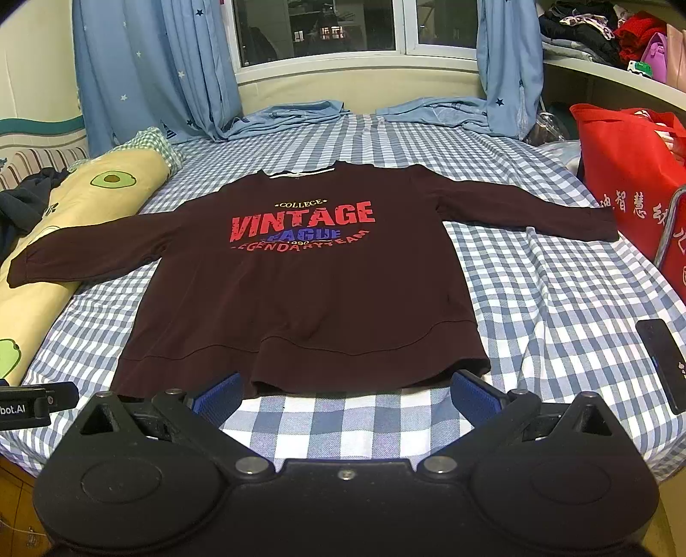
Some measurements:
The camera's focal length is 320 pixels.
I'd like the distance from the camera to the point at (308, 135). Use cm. 108.7 centimetres.
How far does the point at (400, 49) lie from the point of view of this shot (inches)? 45.8 inches.
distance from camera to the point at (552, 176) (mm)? 708 millimetres.
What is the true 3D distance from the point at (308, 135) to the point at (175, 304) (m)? 0.900 metres.
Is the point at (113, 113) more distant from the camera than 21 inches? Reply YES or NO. YES.
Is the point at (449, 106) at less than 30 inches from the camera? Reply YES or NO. NO.
